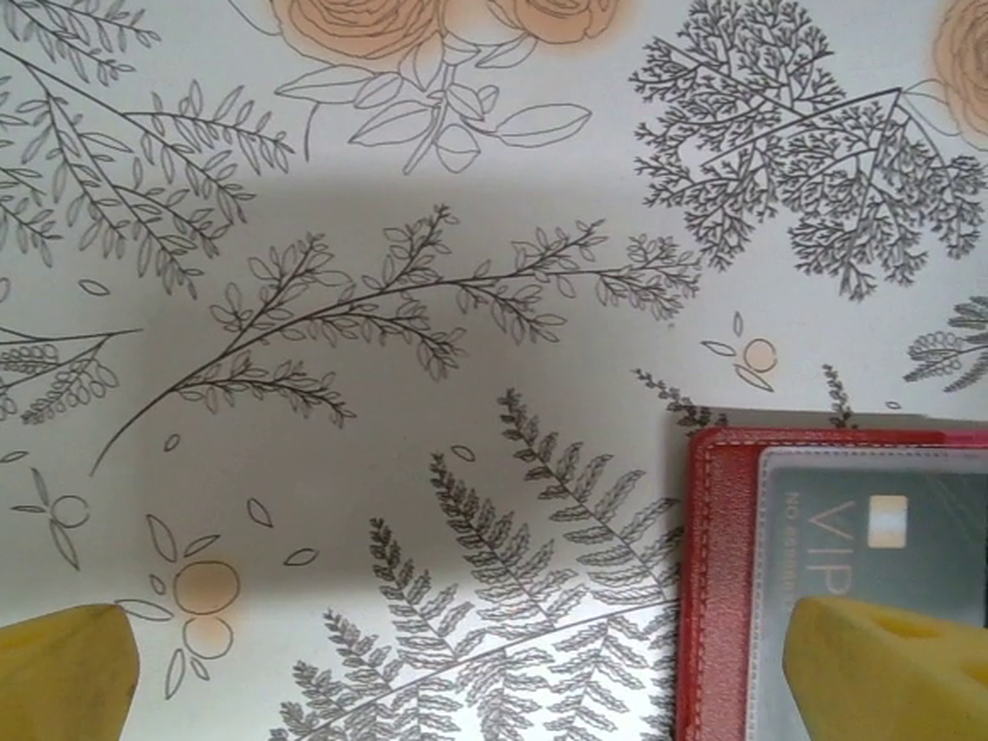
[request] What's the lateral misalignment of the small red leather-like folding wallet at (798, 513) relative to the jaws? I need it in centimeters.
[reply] It's 7.1 cm to the right.
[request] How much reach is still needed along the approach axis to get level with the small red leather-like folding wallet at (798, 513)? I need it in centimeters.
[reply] 4.4 cm more.
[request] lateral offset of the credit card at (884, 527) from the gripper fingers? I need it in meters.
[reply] From here, 0.091 m to the right.
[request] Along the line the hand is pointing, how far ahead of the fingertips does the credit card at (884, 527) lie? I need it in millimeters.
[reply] Around 44 mm forward.
